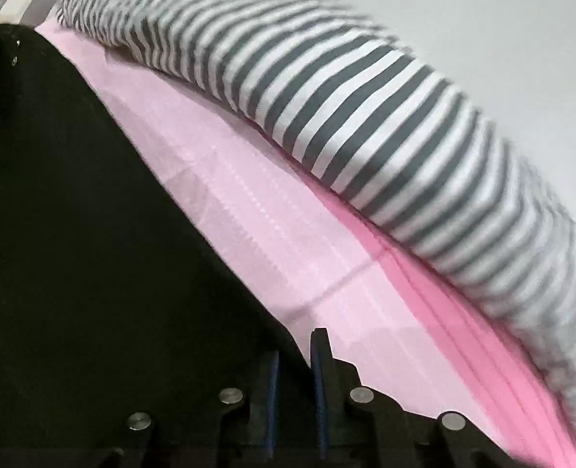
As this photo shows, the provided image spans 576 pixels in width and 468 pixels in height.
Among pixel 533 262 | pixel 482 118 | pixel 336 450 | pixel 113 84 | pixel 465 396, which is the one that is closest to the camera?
pixel 336 450

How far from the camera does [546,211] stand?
0.520 feet

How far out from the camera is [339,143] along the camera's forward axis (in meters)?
0.18

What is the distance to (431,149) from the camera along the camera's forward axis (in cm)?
16.8

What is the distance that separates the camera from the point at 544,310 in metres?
0.15

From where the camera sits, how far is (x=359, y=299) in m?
0.20

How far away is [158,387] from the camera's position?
0.15 m

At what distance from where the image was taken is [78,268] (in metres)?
0.17

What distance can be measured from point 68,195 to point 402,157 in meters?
0.24

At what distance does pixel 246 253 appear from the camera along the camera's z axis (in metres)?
0.20

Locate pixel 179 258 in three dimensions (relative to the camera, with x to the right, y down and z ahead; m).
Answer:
(-0.070, 0.015, 0.184)

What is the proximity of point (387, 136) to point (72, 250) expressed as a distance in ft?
0.74

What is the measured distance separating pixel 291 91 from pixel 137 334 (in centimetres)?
18.3

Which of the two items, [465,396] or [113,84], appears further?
[113,84]

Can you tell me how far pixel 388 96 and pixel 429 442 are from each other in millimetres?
191

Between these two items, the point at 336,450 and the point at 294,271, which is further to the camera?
the point at 294,271

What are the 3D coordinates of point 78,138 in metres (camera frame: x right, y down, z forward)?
(-0.185, -0.090, 0.210)

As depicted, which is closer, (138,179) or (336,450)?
(336,450)

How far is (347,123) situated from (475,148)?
0.09 meters

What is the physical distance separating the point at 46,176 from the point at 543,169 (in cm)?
43.5

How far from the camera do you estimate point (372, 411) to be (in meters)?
0.07

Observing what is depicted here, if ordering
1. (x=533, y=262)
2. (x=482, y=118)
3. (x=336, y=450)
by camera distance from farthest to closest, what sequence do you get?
(x=482, y=118)
(x=533, y=262)
(x=336, y=450)

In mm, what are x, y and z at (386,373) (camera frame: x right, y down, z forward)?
(66, 93, 179)
